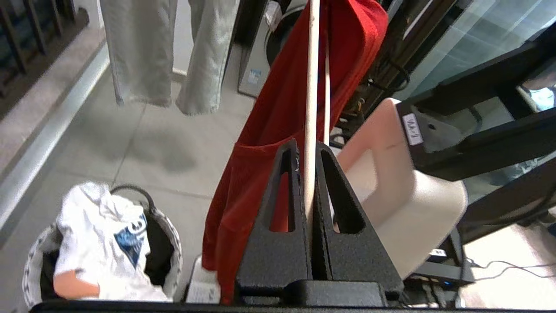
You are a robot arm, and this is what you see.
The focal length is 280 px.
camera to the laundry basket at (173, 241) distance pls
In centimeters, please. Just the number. 88.4
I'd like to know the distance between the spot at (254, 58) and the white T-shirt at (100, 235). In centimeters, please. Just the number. 118.8
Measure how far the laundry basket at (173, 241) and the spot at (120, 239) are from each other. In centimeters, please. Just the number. 15.0
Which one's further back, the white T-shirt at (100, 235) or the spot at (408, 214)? white T-shirt at (100, 235)
